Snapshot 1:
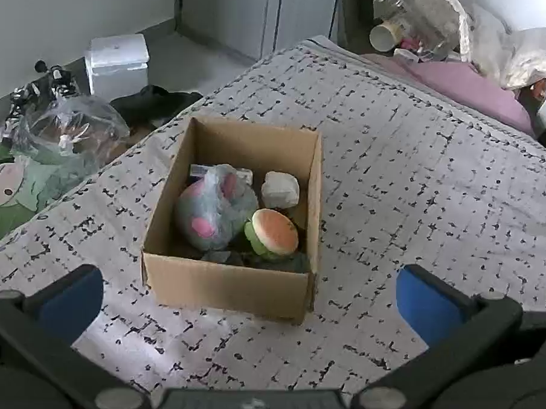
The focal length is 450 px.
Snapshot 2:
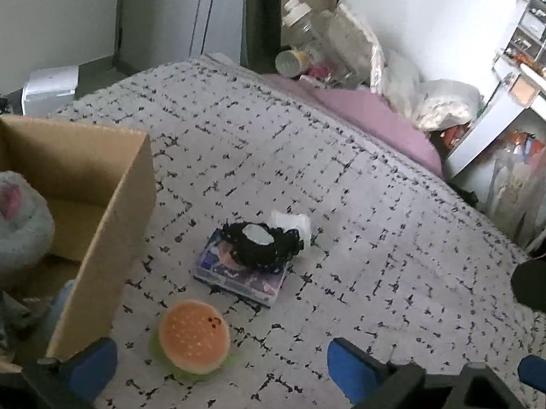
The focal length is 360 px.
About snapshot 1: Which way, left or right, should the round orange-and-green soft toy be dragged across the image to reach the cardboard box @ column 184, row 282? left
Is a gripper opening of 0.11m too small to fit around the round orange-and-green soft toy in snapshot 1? nope
